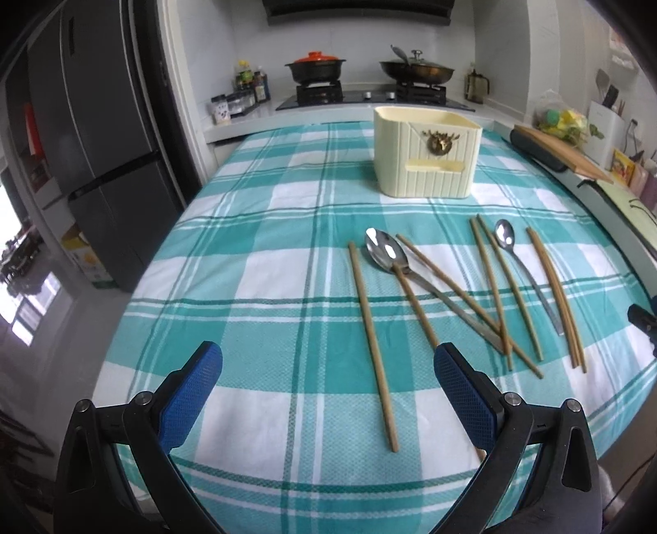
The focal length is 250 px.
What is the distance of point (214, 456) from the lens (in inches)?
5.73

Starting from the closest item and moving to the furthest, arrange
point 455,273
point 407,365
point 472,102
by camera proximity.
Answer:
point 407,365, point 455,273, point 472,102

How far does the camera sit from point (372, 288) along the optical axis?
25.6 cm

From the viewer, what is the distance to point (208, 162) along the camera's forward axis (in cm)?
76.1

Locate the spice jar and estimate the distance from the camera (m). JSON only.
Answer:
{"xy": [222, 111], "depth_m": 0.706}

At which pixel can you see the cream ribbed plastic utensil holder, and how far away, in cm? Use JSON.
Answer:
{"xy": [427, 152], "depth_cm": 31.4}

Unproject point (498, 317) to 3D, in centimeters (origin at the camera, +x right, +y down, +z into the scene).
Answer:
(17.4, 4.6, 21.2)

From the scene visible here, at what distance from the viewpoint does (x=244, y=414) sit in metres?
0.174

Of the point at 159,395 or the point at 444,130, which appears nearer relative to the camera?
the point at 159,395

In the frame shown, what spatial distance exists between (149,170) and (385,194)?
2.859 feet

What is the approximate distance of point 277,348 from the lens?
21.7 centimetres

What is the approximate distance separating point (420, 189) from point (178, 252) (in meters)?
0.380

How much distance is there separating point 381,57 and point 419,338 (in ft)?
4.440

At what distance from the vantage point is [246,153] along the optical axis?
0.604 metres

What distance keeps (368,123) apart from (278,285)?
65.8 cm

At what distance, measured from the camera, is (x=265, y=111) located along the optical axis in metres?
0.782

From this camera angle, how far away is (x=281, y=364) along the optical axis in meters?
0.206

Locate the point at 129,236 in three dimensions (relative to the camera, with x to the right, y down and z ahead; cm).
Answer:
(-96.5, -17.4, 96.0)
